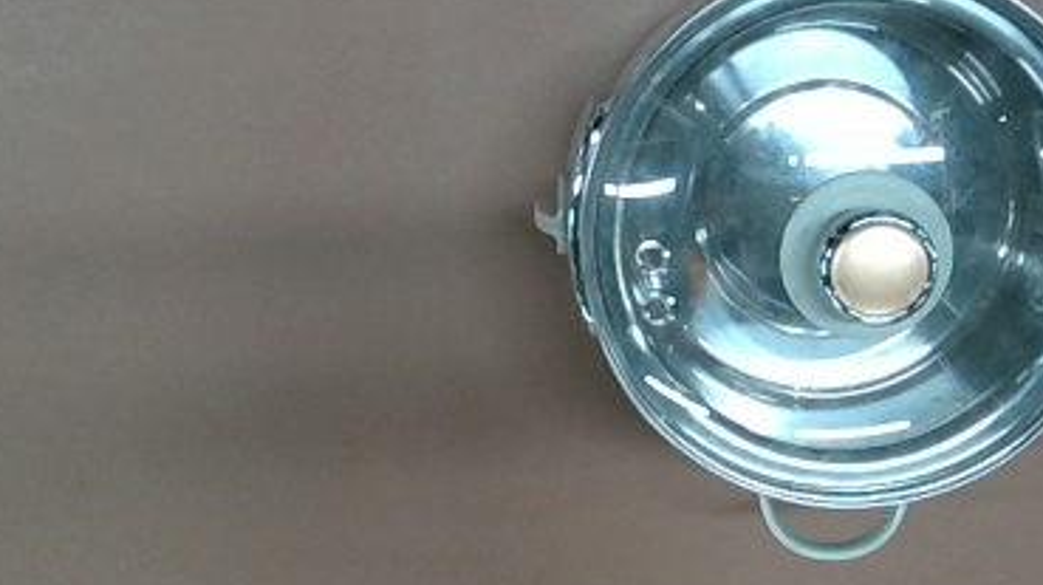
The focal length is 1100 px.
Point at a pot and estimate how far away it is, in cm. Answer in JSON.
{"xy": [852, 264], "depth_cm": 42.0}
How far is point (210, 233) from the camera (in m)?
0.603
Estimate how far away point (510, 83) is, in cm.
58.7
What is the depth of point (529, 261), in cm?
60.6
